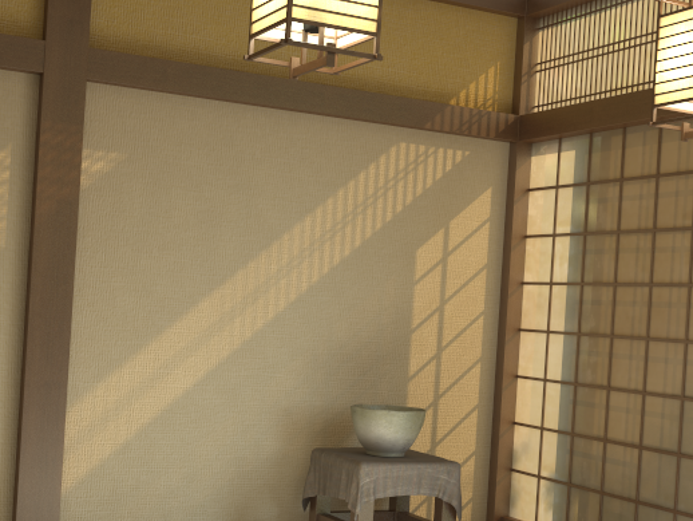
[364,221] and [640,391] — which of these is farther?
[364,221]

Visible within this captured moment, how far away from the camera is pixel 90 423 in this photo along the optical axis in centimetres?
538

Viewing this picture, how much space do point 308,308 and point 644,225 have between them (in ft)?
5.45

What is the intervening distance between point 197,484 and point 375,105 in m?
2.06

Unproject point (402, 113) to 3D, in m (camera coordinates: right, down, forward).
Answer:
(0.28, -0.74, 6.04)

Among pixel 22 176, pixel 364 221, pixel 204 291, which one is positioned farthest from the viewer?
pixel 364 221

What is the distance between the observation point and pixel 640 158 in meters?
5.59

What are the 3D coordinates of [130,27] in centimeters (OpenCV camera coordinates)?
(-99, -106, 550)

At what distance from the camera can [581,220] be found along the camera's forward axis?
5948 mm

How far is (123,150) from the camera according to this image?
547cm

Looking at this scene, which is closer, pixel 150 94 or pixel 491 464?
pixel 150 94

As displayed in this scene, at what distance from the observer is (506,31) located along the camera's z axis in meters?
6.41

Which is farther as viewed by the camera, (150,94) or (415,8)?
(415,8)

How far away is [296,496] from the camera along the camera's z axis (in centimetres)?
583

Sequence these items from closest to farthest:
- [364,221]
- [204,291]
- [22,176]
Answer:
[22,176], [204,291], [364,221]

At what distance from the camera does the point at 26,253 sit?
5.27m

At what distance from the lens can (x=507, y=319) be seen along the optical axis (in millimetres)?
6309

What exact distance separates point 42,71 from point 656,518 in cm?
337

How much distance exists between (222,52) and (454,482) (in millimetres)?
2299

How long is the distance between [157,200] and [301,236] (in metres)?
0.75

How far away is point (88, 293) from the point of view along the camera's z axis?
5.39 meters

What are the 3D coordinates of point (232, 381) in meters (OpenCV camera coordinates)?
(-0.55, 0.58, 5.69)

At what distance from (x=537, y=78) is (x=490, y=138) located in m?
0.43
